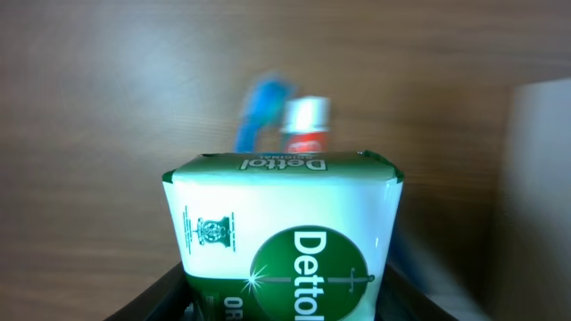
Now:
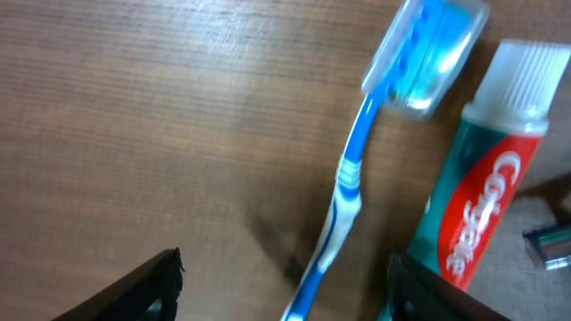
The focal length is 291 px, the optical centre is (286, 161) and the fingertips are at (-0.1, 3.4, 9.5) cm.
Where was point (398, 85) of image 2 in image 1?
[256, 116]
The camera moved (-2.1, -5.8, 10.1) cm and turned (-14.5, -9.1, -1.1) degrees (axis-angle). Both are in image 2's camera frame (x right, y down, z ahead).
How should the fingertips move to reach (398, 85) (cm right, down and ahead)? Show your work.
Match in image 1: (256, 116)
Lens distortion: small
With the camera's turn undone = (256, 116) rotated by (14.5, 9.1, 1.1) degrees = (304, 36)
Shift in x = 304 - 398 = -94 px
Pixels from centre = 304 - 286 = 18 px
Depth = (focal length · move right - pixels from centre · move ahead) / shift = (291 · (-2.1) - 18 · 10.1) / (-94) = (-611.1 - 181.8) / (-94) = -792.9 / (-94) = 8.4 cm
Right of the camera = (x - centre x) · depth / focal length = (398 - 286) · 8.4 / 291 = 3.2 cm
Down from the camera = (y - centre y) · depth / focal length = (85 - 161) · 8.4 / 291 = -2.2 cm
From the fingertips = (right, down, depth) - fingertips = (3.2, -2.2, 8.4) - (-0.1, 3.4, 9.5) = (3.3, -5.6, -1.1) cm
Is that point where the fingertips would close? no
